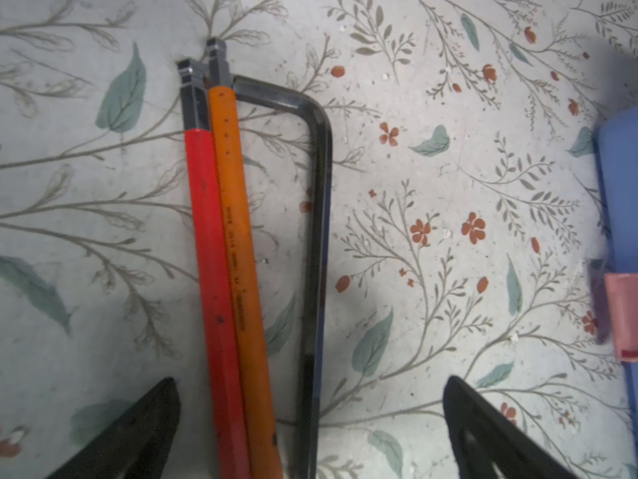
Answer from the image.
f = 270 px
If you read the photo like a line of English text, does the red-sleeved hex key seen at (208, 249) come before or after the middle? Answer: before
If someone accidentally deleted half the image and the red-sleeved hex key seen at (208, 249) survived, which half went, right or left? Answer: right
